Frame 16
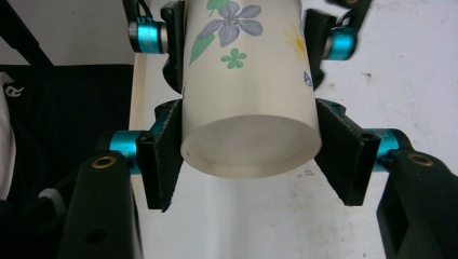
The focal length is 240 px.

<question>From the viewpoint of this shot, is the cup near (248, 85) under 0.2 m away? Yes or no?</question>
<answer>yes</answer>
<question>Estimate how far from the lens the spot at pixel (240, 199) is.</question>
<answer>0.22 m</answer>
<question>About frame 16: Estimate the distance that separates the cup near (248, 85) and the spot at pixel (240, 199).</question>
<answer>0.16 m</answer>
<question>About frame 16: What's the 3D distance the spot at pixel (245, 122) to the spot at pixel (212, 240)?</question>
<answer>0.16 m</answer>
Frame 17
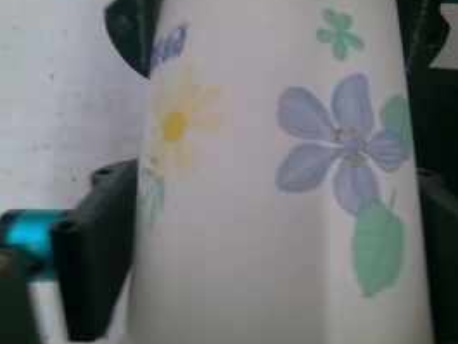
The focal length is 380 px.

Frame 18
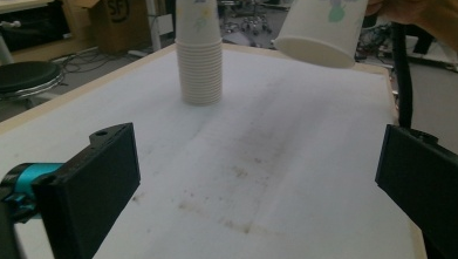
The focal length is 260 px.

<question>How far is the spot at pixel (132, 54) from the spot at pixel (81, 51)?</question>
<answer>0.52 m</answer>
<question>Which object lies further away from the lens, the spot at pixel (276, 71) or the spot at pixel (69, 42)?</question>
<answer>the spot at pixel (69, 42)</answer>
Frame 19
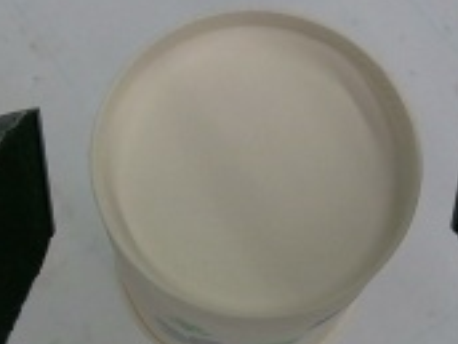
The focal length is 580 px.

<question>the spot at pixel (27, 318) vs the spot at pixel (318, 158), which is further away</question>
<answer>the spot at pixel (27, 318)</answer>
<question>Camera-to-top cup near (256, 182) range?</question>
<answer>0.10 m</answer>
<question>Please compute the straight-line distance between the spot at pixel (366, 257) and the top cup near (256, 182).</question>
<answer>0.02 m</answer>
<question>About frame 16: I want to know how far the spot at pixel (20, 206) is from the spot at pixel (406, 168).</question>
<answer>0.41 m</answer>
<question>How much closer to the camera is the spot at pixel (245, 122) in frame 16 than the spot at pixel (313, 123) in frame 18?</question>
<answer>0.31 m</answer>
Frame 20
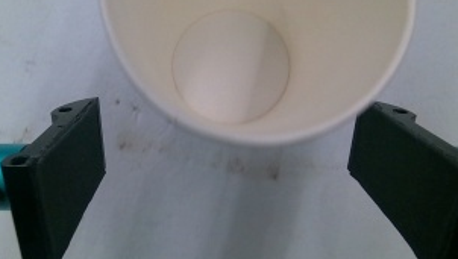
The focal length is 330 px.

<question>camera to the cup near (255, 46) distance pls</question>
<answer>0.16 m</answer>
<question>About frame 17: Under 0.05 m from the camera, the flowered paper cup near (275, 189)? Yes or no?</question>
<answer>no</answer>
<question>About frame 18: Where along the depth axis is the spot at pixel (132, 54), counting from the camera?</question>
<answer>2.47 m</answer>
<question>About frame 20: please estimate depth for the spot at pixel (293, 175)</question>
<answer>0.15 m</answer>
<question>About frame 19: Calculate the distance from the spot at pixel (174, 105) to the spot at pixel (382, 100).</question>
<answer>0.04 m</answer>
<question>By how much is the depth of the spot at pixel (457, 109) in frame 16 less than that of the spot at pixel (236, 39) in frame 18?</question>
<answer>1.88 m</answer>
